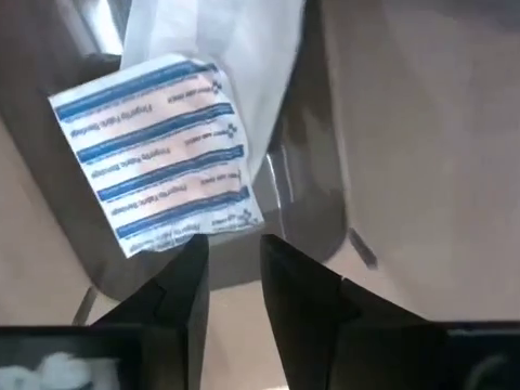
### If the two objects switched spots, which would shift left in the camera's view, the blue-striped white packet near 151,124 or the plain white packet near 243,33?
The plain white packet.

### Trimming the picture strip by strip from its bottom, does the blue-striped white packet near 151,124 survive longer than the plain white packet near 243,33?
No.

### If you subtract the horizontal image position of the blue-striped white packet near 151,124 from that of the plain white packet near 243,33, measured from the left edge, is the result positive?
Yes.

